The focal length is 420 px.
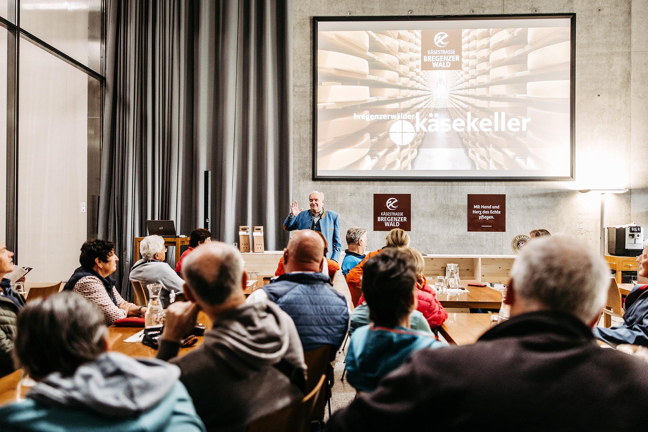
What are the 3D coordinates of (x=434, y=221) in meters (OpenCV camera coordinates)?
(1.70, 0.09, 6.43)

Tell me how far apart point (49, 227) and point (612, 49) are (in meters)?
8.46

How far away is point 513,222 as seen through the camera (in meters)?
6.38

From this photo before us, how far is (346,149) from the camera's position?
6453 millimetres

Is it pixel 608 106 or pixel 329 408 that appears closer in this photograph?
pixel 329 408

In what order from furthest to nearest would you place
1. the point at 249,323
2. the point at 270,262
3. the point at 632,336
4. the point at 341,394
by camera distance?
the point at 270,262 > the point at 341,394 > the point at 632,336 > the point at 249,323

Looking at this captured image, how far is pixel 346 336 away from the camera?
2.04 m

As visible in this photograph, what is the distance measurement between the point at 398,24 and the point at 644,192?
450 centimetres

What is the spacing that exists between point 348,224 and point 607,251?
3.84 meters

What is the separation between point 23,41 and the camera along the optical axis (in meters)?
5.04

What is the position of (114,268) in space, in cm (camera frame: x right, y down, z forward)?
(-136, 34, 271)

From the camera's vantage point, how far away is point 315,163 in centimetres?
645

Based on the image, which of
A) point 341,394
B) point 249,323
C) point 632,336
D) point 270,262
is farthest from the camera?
point 270,262

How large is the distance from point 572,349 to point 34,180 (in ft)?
19.9

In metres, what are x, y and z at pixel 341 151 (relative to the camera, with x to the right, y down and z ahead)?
(0.28, -1.00, 6.46)

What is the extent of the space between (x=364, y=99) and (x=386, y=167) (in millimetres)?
1095

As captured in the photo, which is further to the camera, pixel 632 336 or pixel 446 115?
pixel 446 115

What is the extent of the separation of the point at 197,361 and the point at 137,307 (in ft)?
5.87

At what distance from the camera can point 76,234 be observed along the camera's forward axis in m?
6.09

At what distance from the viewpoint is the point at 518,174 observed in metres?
6.32

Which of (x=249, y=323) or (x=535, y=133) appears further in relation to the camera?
(x=535, y=133)

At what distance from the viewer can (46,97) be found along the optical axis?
5445 millimetres

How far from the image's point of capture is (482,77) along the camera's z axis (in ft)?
20.6
